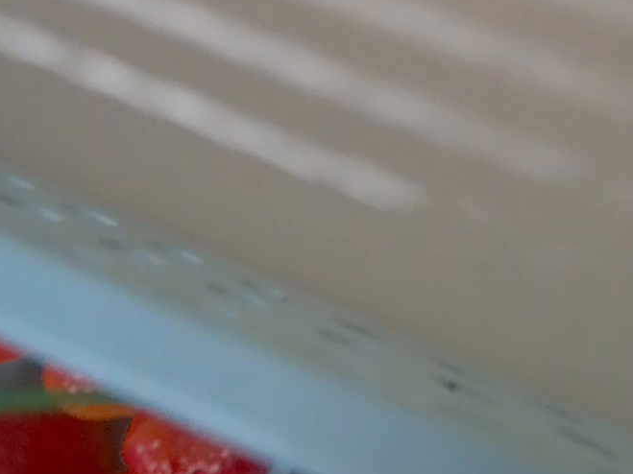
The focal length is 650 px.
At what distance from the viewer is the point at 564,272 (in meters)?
0.117

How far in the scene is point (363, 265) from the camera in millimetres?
122

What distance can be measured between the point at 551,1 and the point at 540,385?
0.219ft

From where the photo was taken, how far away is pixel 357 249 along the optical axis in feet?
0.399

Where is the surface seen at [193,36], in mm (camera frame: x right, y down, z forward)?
(-24, -37, 126)

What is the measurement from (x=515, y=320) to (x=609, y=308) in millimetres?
17

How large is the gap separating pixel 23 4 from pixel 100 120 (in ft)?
0.094

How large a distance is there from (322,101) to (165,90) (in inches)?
1.22

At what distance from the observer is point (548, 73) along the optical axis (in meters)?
0.118

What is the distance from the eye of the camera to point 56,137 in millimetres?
129

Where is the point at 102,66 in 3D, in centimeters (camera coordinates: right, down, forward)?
(-4.2, -3.2, 12.8)

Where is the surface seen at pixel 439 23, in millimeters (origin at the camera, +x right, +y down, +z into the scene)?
(24, -39, 120)

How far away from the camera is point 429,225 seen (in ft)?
0.394

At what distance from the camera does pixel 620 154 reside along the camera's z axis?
11.6cm

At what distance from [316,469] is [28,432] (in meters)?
0.062

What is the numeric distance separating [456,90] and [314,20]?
31 millimetres

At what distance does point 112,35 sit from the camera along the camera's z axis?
0.420 feet

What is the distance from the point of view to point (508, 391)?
0.373 feet
